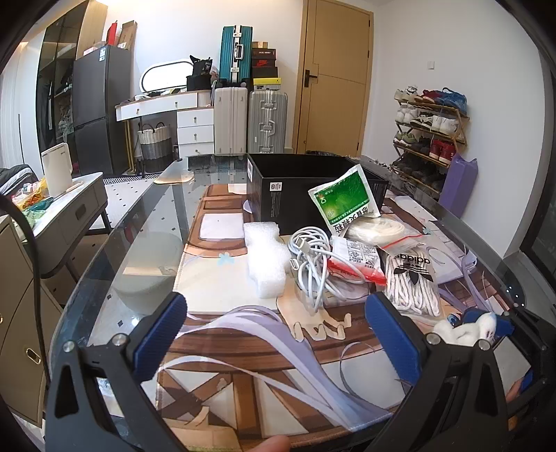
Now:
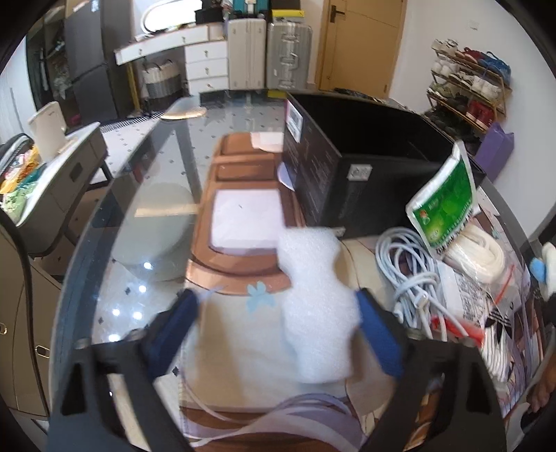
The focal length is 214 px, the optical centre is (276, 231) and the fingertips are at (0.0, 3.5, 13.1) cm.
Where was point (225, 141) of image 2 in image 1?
[210, 188]
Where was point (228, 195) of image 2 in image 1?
[211, 216]
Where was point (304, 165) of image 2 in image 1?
[254, 194]
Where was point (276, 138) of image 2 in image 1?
[244, 186]
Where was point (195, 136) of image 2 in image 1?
[185, 197]
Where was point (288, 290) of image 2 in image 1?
[243, 255]
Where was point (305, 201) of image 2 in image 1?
[255, 214]
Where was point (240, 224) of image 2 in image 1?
[217, 228]
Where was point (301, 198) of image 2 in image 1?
[254, 215]
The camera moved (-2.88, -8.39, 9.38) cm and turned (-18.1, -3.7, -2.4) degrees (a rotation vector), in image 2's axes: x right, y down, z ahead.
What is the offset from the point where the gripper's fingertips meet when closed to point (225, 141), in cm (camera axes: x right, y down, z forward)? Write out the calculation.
In image 1: (210, 188)
Lens distortion: too large to triangulate
Depth ~ 24.6 cm
Right of the camera ~ -6.4 cm
Down from the camera ~ -11.3 cm
From the fingertips = (right, down, depth) - fingertips = (-6.4, -11.3, 24.6) - (0.0, 3.5, 13.1) = (-6.4, -14.8, 11.5) cm
Between the fingers? no
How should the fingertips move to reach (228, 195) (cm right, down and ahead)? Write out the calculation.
In image 1: (211, 216)
Lens distortion: small
Corrected for the turn = (211, 216) rotated by (18.1, 3.7, 2.4) degrees = (224, 142)
Disparity in y = 142 - 195 = -53 px
Pixels from centre = 142 - 231 = -89 px
Depth = (focal length * move down - pixels from centre * move ahead) / disparity = (214 * (-8.39) - (-89) * 9.38) / (-53) = (-1795.46 - (-834.82)) / (-53) = -960.64 / (-53) = 18.1 cm
Right of the camera = (x - centre x) * depth / focal length = (228 - 276) * 18.1 / 214 = -4.1 cm
Down from the camera = (y - centre y) * depth / focal length = (195 - 231) * 18.1 / 214 = -3.0 cm
From the fingertips = (right, down, depth) - fingertips = (-4.1, -3.0, 18.1) - (0.0, 3.5, 13.1) = (-4.1, -6.5, 5.0) cm
Between the fingers? no
